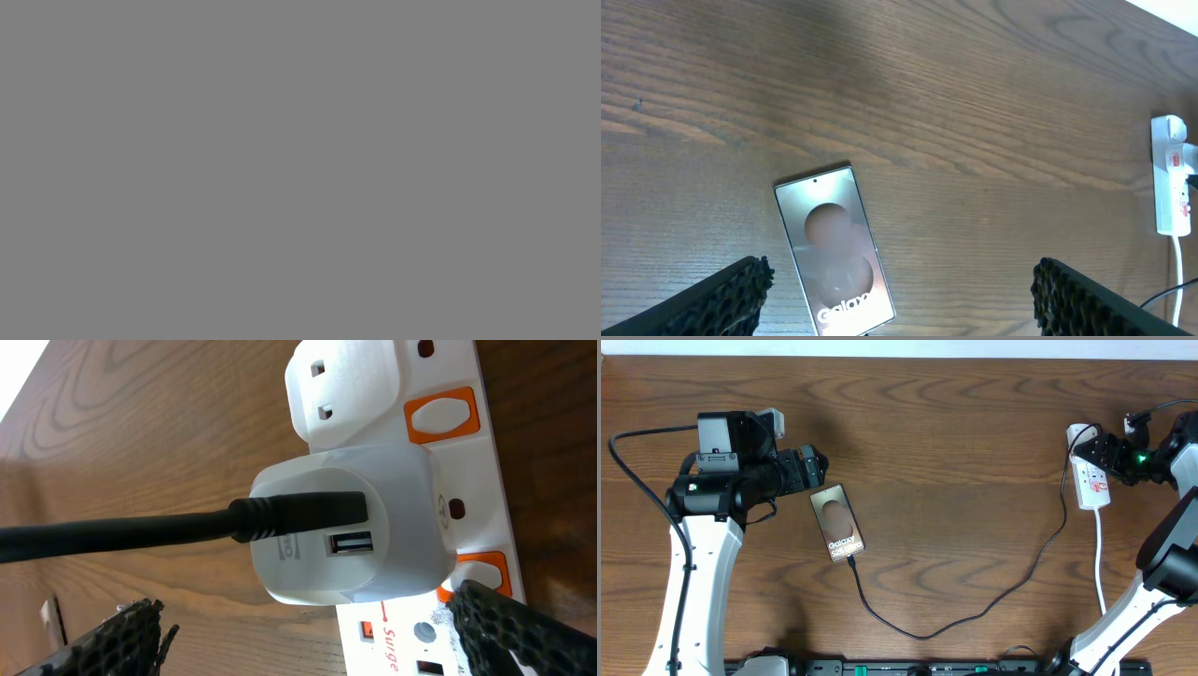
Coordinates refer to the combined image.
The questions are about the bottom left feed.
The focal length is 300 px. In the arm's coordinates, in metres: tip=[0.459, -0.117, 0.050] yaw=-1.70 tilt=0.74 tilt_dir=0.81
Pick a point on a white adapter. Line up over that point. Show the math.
White adapter: pixel (350, 535)
Where the gripper would land: (302, 613)
Gap right in the image ~ 0.017 m
Gap up in the image ~ 0.026 m
Image right, in the arm's axes = (cos(yaw), sin(yaw)) = (cos(-1.70), sin(-1.70)) = (-0.129, -0.992)
Image up, in the arm's axes = (-sin(yaw), cos(yaw)) = (0.992, -0.129)
Move = gap right * image right + gap up * image up = 0.017 * (-0.129, -0.992) + 0.026 * (0.992, -0.129) = (0.024, -0.020) m
New position = tip + move = (0.459, -0.117) + (0.024, -0.020) = (0.483, -0.137) m
Length of the move = sqrt(0.024**2 + (-0.020)**2) = 0.031 m
Lined up before moving (within 0.02 m)? 0.031 >= 0.02, so no
